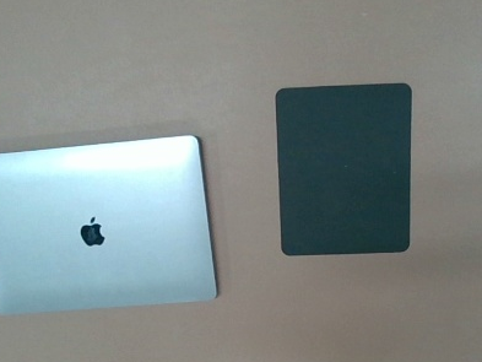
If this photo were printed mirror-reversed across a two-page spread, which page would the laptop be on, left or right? Right
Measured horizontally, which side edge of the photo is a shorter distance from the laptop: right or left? Left
